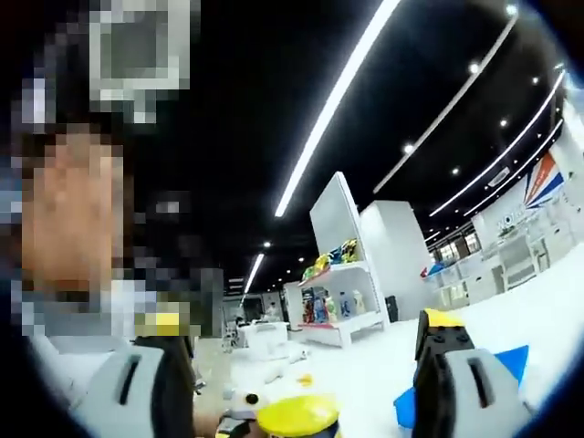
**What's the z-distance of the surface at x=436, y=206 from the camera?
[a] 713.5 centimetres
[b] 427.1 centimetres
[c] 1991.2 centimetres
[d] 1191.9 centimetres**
[b] 427.1 centimetres

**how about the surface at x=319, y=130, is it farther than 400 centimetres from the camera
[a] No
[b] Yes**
[a] No

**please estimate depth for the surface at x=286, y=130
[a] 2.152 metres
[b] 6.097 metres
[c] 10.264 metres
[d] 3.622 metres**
[a] 2.152 metres

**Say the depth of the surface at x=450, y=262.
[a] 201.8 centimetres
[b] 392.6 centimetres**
[a] 201.8 centimetres

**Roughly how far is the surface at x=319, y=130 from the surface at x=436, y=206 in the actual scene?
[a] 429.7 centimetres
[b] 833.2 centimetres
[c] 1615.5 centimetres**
[a] 429.7 centimetres

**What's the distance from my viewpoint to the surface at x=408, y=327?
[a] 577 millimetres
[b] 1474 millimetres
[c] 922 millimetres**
[c] 922 millimetres

